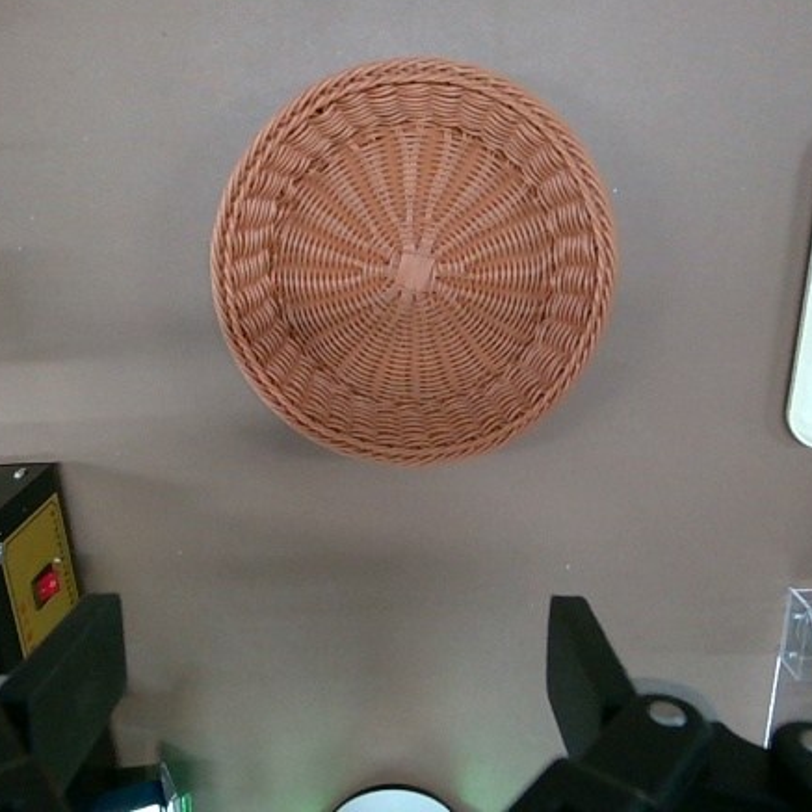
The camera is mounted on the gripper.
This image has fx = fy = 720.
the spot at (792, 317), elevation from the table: 0 cm
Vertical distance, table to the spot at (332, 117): 4 cm
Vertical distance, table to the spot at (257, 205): 3 cm
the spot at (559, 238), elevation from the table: 2 cm
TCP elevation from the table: 43 cm
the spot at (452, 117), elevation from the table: 2 cm
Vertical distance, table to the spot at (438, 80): 5 cm
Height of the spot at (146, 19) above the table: 0 cm
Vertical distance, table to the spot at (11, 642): 12 cm
